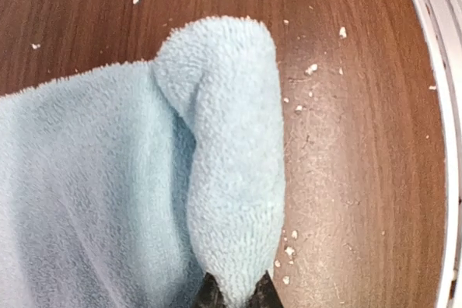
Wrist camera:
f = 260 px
pointing line of jaws within 2 centimeters of the light blue towel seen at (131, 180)
No.
What is the depth gap between the gripper fingertips and the light blue towel, along the approach direction only, in cm?
Roughly 2.1 centimeters.
